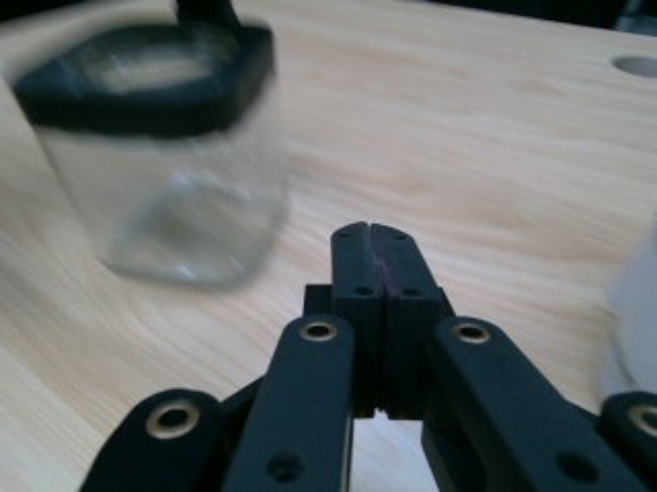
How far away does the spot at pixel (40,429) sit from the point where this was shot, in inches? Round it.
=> 5in
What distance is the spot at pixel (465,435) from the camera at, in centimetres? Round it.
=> 6cm
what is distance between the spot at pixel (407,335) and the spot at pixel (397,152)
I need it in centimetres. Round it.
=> 19cm
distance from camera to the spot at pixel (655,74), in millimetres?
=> 336mm
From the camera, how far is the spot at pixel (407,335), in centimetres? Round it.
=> 8cm
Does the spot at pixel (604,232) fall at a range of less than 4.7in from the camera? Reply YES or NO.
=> NO
